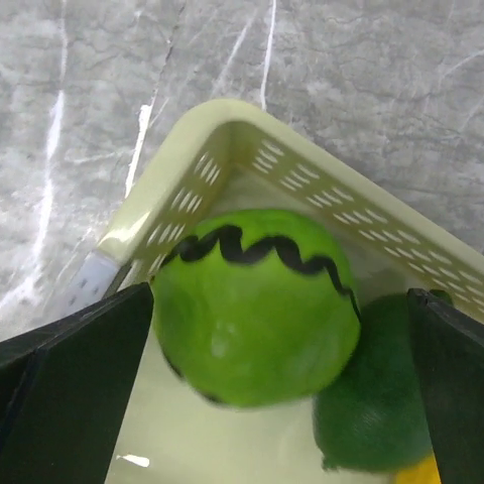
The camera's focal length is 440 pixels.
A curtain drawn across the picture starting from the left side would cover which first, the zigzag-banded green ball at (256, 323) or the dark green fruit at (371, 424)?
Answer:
the zigzag-banded green ball
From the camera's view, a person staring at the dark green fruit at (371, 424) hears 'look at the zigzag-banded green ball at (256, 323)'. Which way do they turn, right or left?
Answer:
left
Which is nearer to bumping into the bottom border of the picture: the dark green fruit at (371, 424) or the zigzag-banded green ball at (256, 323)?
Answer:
the dark green fruit
